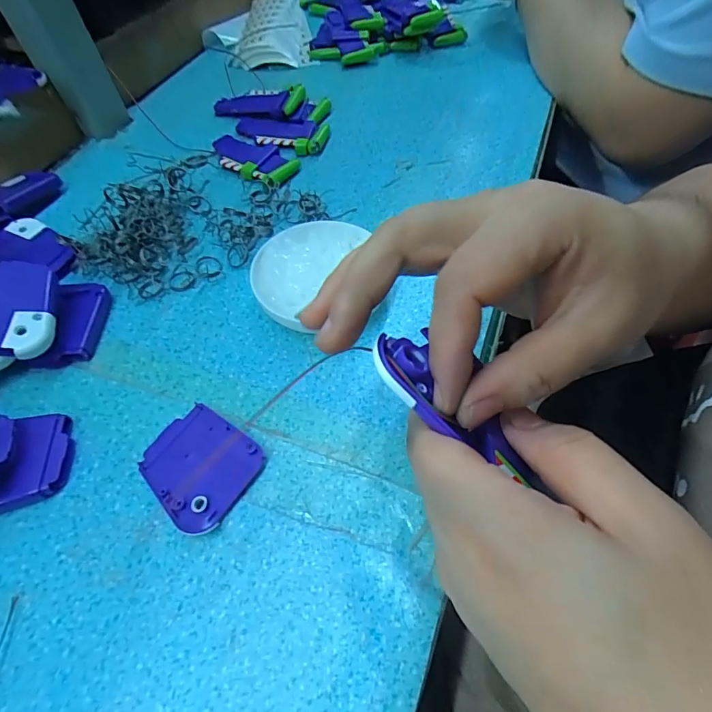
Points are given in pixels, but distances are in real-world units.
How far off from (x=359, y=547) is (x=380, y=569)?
0.046 feet

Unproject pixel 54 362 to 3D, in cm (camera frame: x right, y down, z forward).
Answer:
(-18.5, 0.4, 26.0)

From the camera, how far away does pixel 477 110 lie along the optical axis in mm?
421

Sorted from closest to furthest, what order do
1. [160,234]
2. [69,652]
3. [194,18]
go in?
[69,652] < [160,234] < [194,18]

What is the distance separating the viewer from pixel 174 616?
19.1cm

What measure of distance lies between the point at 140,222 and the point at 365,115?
0.803 ft

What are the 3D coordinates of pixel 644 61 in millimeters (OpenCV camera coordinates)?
(233, -238, 342)

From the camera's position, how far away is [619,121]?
366 mm

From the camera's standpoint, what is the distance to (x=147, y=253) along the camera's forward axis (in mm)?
307

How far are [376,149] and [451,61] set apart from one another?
0.19m

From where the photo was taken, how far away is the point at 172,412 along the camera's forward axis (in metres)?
0.25

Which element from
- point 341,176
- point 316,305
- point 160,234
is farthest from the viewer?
point 341,176

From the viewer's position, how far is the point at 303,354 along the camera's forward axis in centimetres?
26.8

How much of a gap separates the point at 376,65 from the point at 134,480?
49.6cm

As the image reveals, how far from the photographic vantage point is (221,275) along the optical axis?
306mm

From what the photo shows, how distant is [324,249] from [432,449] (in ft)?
0.67

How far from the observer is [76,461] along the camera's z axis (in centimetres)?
23.2

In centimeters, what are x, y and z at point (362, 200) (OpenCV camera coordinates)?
(0.5, -12.9, 34.9)

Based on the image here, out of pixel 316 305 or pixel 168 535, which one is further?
pixel 168 535

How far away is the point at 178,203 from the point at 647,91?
1.294 ft

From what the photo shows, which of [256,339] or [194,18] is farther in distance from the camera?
[194,18]

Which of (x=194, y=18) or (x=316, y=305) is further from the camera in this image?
(x=194, y=18)

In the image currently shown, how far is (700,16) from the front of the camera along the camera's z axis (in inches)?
12.03
